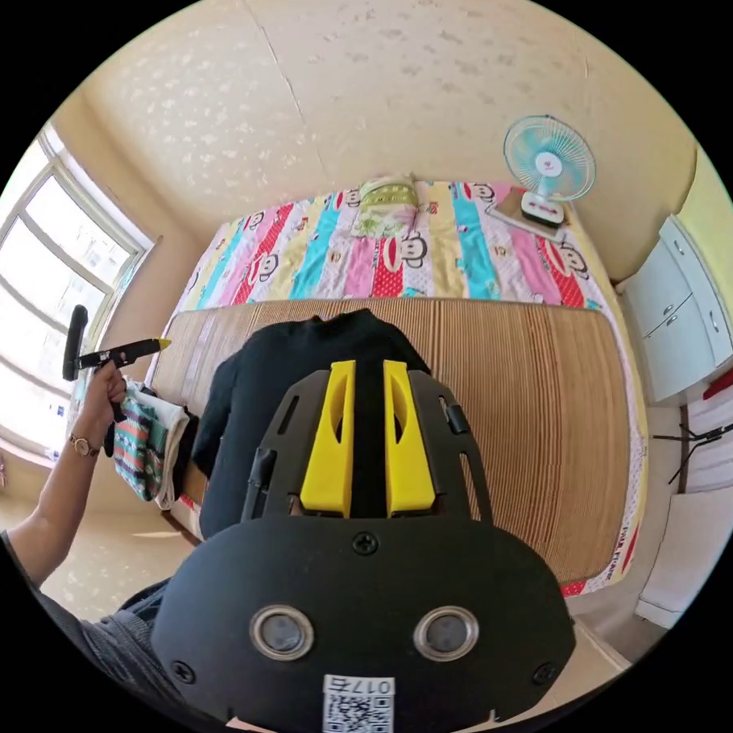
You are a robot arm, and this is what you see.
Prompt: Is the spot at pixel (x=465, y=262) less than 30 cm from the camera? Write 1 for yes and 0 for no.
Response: 0

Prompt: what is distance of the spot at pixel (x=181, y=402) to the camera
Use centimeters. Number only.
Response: 82.0

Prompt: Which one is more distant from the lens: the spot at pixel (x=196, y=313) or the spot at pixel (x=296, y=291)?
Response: spot at pixel (x=196, y=313)

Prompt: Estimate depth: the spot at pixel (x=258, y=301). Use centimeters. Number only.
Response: 87.8

